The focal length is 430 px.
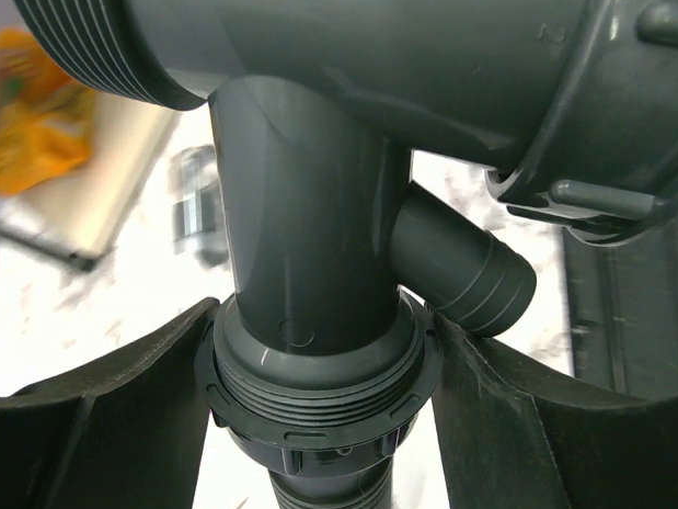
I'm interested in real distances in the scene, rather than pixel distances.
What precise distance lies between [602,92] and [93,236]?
544 mm

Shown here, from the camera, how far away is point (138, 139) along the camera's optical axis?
497mm

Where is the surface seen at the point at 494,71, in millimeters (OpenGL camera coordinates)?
(23, 27, -63)

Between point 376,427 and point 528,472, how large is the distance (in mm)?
39

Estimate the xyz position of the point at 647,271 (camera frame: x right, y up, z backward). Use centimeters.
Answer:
(24.0, -1.3, -32.8)

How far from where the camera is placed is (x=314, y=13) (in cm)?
6.2

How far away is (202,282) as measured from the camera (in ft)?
1.53

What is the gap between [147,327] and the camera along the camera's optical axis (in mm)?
481

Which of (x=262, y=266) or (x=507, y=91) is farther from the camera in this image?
(x=262, y=266)

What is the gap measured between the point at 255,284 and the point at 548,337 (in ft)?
1.04

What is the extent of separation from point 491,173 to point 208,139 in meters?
0.46

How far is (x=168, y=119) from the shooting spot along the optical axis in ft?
1.66

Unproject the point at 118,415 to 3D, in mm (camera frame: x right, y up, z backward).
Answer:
(-40, -29, -78)

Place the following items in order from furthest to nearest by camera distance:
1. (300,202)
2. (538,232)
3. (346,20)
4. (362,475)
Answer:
1. (538,232)
2. (362,475)
3. (300,202)
4. (346,20)

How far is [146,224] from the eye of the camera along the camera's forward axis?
1.660 ft

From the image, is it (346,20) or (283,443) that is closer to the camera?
(346,20)

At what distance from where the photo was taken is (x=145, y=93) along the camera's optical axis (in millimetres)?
80

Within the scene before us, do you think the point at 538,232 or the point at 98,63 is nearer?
the point at 98,63

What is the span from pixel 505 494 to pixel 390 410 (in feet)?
0.10

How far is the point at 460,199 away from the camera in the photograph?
1.266 ft

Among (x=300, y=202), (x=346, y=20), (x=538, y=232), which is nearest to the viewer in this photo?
(x=346, y=20)

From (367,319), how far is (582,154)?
0.06 m

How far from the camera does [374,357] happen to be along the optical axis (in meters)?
0.10
